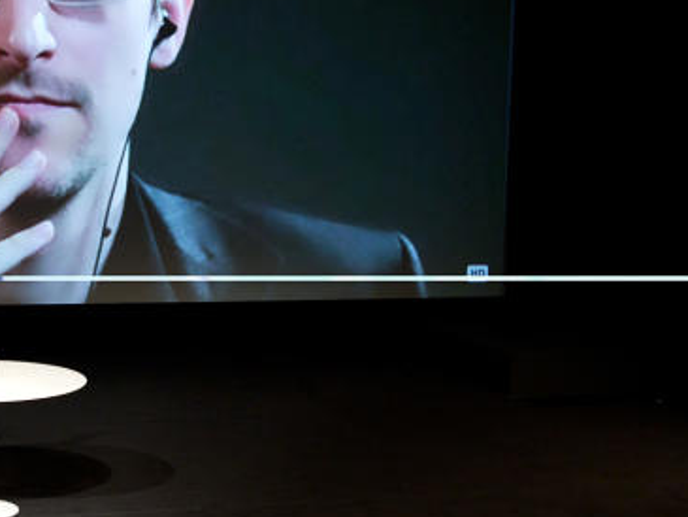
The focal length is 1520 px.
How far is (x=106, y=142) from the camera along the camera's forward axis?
27.0 feet

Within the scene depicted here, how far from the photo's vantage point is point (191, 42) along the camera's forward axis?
8.45 m

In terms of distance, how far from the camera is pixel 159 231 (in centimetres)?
850

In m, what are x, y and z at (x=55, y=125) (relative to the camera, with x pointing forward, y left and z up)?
(8.06, 1.54, 0.71)

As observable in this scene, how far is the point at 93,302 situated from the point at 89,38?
1.44m

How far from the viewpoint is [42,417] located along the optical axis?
832 centimetres

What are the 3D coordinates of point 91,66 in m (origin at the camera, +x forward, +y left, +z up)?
(8.06, 1.35, 1.02)

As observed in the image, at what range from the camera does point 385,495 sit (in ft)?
23.1

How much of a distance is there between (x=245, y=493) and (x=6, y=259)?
2030 millimetres

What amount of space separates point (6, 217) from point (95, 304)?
0.81 meters

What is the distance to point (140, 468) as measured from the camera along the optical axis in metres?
7.35

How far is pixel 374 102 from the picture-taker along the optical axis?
29.2 ft

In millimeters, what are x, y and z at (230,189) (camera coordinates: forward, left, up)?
(8614, 639, 388)

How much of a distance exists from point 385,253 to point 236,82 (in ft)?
4.51

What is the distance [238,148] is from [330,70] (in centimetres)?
72

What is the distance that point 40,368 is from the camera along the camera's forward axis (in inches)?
272

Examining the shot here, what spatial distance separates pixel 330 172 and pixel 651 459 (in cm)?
239

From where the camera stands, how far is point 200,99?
849 centimetres
